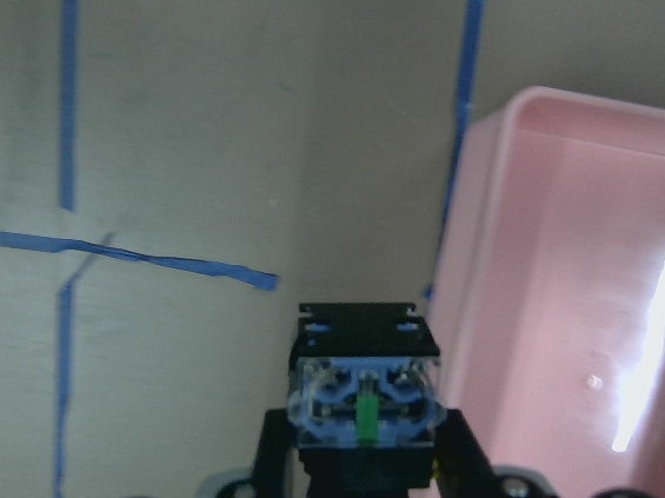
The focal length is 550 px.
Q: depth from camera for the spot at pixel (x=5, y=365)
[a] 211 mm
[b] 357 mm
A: [b] 357 mm
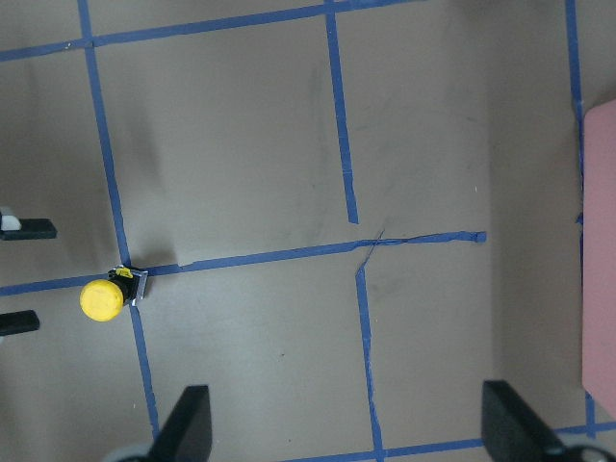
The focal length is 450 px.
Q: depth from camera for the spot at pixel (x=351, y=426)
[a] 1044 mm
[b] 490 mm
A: [b] 490 mm
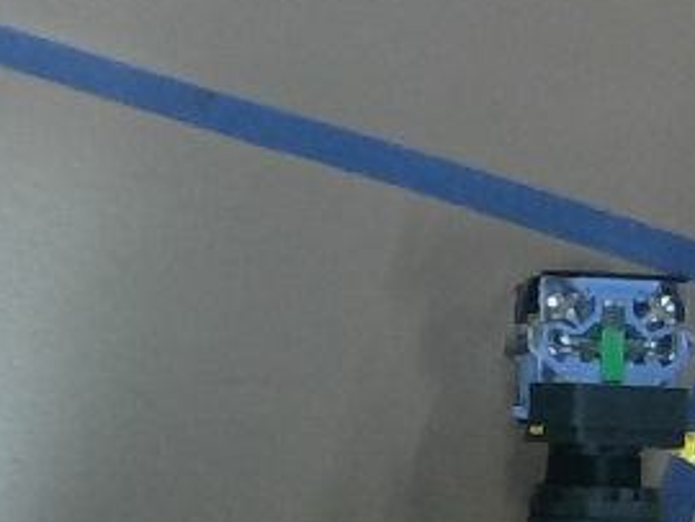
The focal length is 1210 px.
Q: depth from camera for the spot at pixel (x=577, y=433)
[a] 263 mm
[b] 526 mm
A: [a] 263 mm
